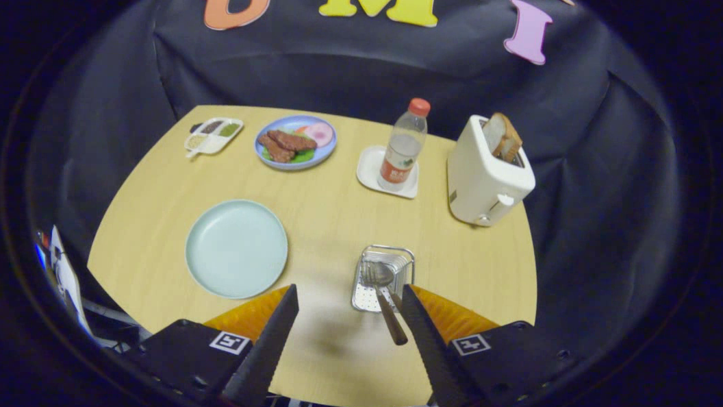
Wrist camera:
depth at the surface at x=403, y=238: 41 centimetres
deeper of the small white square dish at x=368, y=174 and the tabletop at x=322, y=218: the small white square dish
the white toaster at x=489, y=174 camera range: 31 centimetres
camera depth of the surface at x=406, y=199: 46 centimetres
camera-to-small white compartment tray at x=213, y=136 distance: 50 centimetres
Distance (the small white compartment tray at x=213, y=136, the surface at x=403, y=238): 59 centimetres
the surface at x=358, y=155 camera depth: 53 centimetres
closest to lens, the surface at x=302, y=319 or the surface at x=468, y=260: the surface at x=302, y=319
